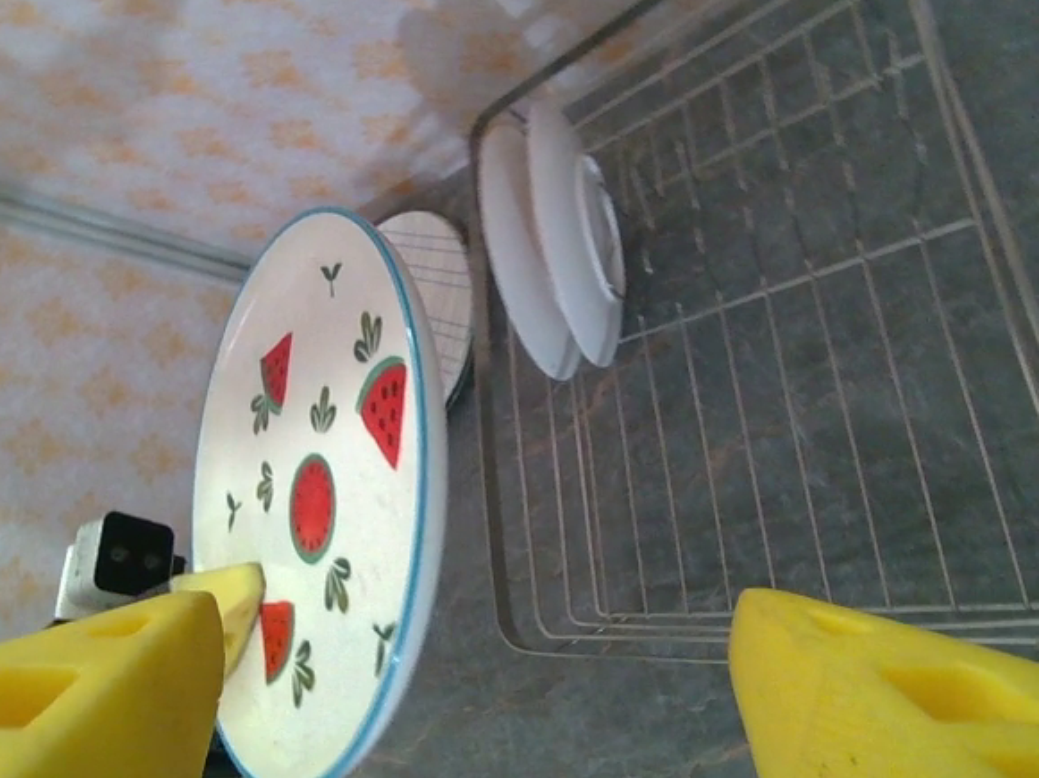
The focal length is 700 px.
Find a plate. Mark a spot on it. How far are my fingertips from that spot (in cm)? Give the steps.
Where the fingertips would meet: at (476, 623), depth ≈ 9.3 cm
Plate: at (505, 177), depth ≈ 42.9 cm
Forward = object depth - fingertip depth = 42.9 - 9.3 = 33.6 cm
Right of the fingertips ≈ 1.9 cm
Down from the fingertips ≈ -14.7 cm
Straight-line distance = √(forward² + right² + down²) = √(33.6² + 1.9² + (-14.7)²) = 36.7 cm
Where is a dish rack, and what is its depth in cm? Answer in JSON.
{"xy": [810, 421], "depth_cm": 43.4}
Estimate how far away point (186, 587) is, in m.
0.289
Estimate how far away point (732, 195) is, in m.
0.501
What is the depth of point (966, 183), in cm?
38.6
